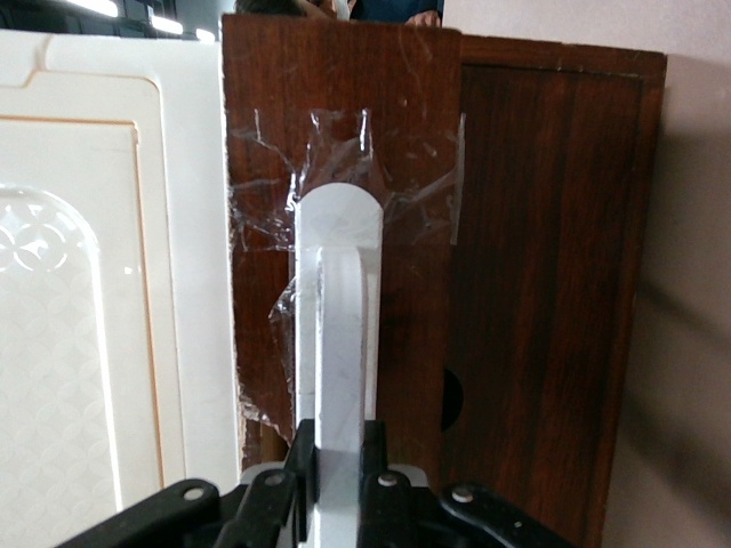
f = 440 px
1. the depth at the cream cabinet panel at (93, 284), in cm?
Roughly 20.8 centimeters from the viewpoint.
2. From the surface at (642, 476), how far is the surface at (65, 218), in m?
Best guess: 0.313 meters.
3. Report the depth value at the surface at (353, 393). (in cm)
Looks like 13.2 centimeters.
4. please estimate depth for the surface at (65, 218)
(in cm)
Approximately 20.1 centimeters.
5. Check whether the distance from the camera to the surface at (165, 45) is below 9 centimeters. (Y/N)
N
